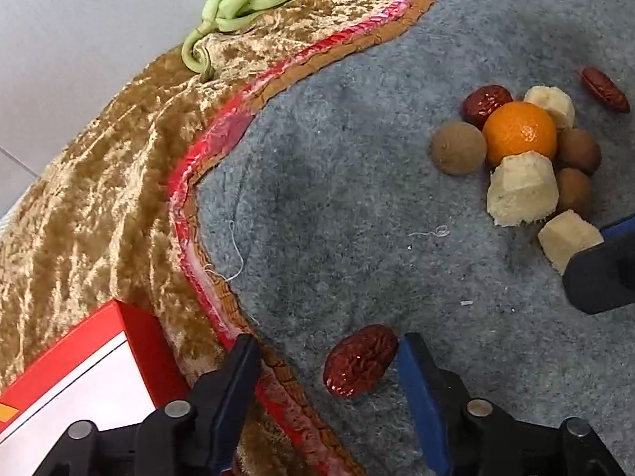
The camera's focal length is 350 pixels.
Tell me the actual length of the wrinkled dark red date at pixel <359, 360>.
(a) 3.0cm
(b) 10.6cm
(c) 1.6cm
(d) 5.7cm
a

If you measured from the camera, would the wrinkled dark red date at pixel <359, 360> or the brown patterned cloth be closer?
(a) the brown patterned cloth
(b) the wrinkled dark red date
b

